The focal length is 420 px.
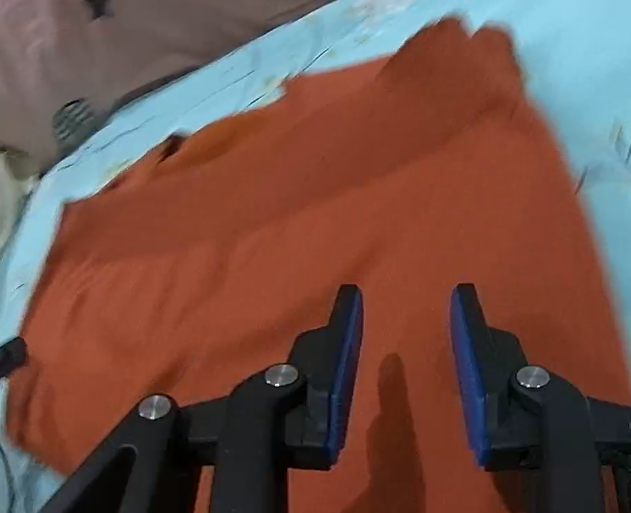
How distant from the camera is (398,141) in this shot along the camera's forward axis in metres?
0.210

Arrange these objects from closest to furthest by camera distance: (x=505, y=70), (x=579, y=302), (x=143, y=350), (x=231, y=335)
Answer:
(x=579, y=302) → (x=505, y=70) → (x=231, y=335) → (x=143, y=350)

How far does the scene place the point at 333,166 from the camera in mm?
238

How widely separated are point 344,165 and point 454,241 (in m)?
0.090

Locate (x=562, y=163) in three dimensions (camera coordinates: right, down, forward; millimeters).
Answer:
(100, -36, 147)

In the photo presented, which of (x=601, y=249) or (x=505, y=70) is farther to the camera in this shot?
(x=505, y=70)

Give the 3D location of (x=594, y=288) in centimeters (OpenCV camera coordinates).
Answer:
(9.1, 1.4, 11.9)

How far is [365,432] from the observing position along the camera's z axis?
14.8 cm

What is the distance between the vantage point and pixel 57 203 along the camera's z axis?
0.518 m

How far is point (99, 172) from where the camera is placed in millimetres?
477

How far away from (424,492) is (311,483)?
0.151 ft

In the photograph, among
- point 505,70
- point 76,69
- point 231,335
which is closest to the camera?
point 505,70

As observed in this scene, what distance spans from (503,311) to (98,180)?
0.484 m

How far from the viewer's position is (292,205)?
0.250 meters

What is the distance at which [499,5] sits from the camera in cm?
23.1

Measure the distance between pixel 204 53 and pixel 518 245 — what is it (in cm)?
41.1

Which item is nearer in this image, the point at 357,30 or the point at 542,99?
the point at 542,99

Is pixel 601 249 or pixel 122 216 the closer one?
pixel 601 249

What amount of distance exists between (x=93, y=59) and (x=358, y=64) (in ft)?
1.237

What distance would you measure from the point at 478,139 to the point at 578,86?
0.220 ft

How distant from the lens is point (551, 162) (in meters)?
0.151

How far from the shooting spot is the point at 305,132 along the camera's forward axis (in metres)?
0.267

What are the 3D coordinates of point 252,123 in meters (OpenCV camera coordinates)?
(-0.051, -0.101, 0.313)
